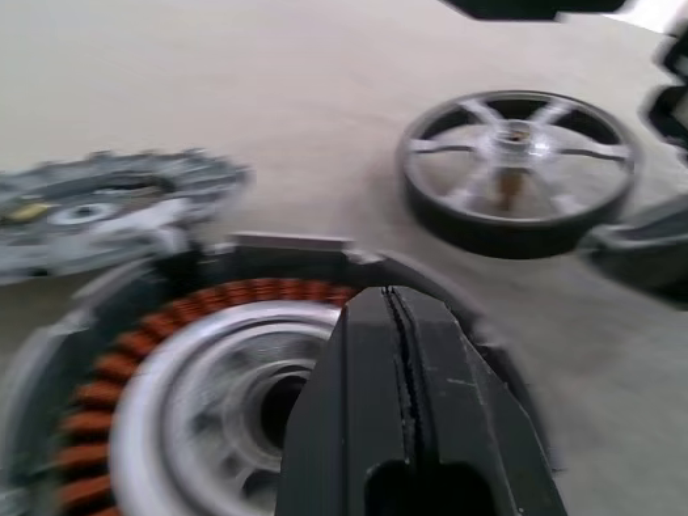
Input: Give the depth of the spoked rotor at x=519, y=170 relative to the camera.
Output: 16.9 cm
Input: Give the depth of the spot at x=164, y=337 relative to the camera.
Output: 11.3 cm
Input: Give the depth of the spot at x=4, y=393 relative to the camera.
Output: 9.9 cm
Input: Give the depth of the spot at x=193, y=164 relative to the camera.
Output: 17.6 cm
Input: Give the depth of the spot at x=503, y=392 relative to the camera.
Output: 6.8 cm
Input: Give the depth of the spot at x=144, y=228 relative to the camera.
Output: 13.4 cm
